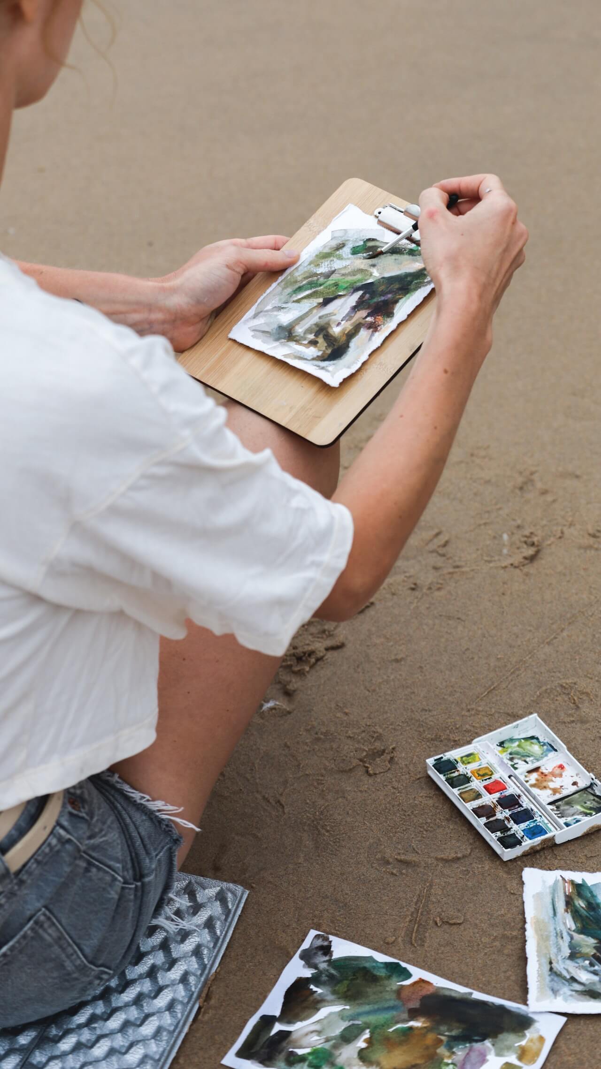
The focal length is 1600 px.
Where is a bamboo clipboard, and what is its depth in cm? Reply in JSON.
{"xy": [290, 382], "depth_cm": 151.6}
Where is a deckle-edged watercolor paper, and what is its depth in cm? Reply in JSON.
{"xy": [336, 298], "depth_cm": 158.7}
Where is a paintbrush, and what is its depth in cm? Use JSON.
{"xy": [410, 229], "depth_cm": 161.3}
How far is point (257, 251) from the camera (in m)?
1.614
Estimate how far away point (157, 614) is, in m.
1.181
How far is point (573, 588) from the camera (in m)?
1.792
